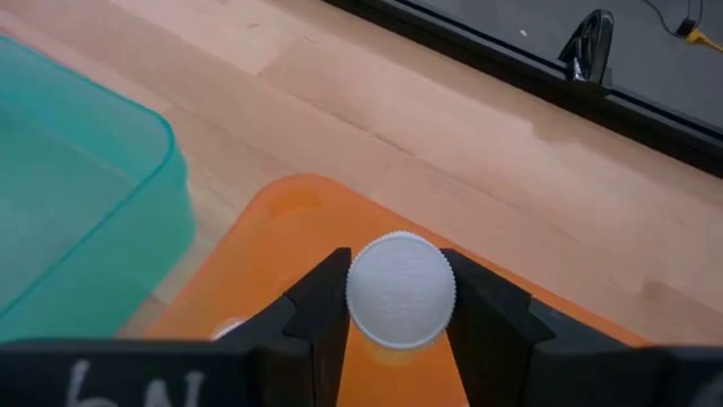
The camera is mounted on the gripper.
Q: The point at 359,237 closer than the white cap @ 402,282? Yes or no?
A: no
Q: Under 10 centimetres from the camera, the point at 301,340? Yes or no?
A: yes
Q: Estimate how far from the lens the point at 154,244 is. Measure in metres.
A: 0.150 metres
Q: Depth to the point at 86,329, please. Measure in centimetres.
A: 13.8 centimetres
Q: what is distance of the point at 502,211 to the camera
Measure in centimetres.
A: 20.7 centimetres
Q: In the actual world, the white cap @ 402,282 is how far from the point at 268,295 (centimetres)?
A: 10.6 centimetres
